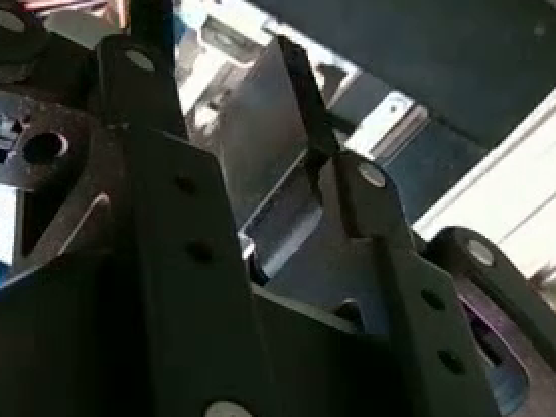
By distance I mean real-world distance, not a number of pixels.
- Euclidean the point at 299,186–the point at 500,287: 1.3 inches
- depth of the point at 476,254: 4.9 inches
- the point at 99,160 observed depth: 3.7 inches
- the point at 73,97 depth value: 4.1 inches
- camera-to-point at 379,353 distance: 3.6 inches
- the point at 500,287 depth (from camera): 4.7 inches
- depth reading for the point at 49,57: 4.2 inches
